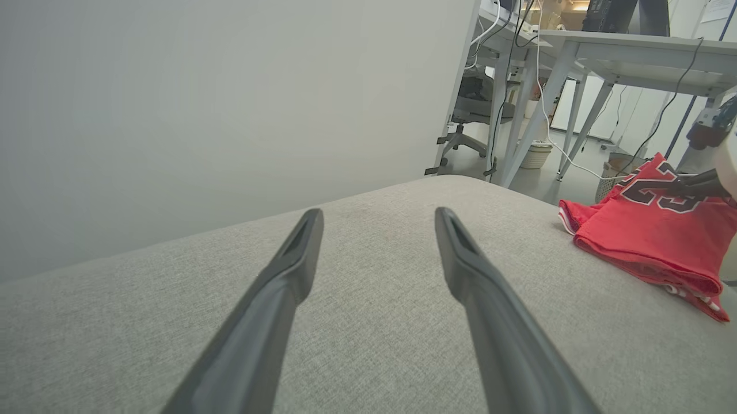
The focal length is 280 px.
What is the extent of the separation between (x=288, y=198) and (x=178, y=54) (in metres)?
0.265

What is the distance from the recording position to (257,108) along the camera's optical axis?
0.416 meters

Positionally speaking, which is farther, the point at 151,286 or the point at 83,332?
the point at 151,286

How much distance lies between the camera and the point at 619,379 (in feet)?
0.590

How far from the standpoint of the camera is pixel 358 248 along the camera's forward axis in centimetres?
25.6

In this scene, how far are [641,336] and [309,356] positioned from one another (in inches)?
10.99

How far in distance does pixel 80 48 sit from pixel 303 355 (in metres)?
0.388

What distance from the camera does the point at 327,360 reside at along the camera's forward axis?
0.152 meters

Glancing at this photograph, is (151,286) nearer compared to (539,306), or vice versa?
(151,286)

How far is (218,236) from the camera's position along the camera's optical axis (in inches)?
9.55

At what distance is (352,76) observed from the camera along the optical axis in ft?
1.622

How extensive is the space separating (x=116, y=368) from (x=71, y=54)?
1.113 ft

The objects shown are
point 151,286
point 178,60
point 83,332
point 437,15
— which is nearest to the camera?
point 83,332

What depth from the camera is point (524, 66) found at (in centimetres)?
110.0

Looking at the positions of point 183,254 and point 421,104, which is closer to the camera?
point 183,254

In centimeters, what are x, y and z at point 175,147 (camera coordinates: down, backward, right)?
(-6.8, -37.2, -25.8)

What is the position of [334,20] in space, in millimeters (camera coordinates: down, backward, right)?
(-277, -432, -52)

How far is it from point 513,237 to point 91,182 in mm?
535

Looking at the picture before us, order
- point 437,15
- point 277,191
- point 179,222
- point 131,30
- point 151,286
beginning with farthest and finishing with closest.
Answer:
point 437,15, point 277,191, point 179,222, point 131,30, point 151,286

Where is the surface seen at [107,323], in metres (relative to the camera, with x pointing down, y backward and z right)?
(0.069, -0.148, -0.143)

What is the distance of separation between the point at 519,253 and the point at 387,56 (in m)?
0.413

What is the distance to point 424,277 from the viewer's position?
23.4 cm

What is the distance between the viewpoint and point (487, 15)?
2.593ft
